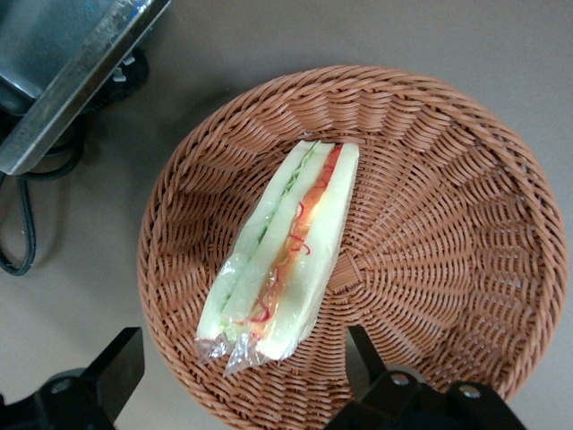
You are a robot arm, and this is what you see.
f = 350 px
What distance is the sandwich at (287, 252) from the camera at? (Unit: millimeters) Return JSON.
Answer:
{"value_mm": 196}
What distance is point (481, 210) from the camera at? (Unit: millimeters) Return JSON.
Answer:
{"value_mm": 252}
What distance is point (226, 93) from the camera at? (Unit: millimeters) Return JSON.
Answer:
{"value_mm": 270}
